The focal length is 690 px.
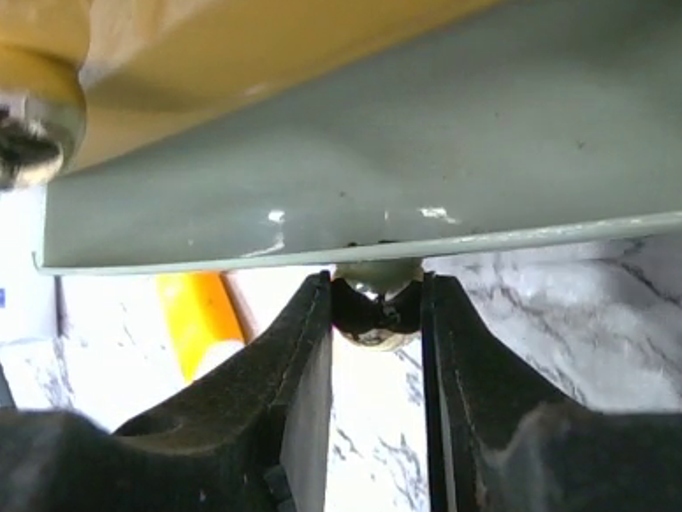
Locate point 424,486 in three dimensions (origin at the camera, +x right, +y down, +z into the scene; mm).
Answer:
(27, 73, 224)

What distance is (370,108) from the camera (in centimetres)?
19.8

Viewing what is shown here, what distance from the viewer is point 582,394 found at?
0.589 ft

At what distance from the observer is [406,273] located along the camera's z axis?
138 millimetres

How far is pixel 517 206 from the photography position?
178 millimetres

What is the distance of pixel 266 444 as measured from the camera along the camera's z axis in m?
0.081

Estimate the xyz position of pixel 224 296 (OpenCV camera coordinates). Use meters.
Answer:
(-0.049, 0.017, 0.305)

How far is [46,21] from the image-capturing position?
9.4 centimetres

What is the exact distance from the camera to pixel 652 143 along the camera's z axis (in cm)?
15.3

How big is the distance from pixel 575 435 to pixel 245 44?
8.0 centimetres

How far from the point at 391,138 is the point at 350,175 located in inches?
0.65

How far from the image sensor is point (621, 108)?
0.156 metres

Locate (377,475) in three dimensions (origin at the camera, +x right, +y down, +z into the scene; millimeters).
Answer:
(13, 75, 241)

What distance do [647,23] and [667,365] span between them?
0.081 metres

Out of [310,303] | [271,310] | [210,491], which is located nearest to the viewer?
[210,491]

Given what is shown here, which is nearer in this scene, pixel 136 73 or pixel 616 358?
pixel 136 73

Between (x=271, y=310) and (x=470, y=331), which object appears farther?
(x=271, y=310)

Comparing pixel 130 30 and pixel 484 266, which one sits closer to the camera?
pixel 130 30

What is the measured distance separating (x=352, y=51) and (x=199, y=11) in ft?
0.076

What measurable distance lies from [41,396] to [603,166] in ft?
1.447

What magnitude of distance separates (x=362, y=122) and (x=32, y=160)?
113mm

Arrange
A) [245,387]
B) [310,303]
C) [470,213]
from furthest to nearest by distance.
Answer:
[470,213] > [310,303] > [245,387]

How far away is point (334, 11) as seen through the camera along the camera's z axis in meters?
0.091
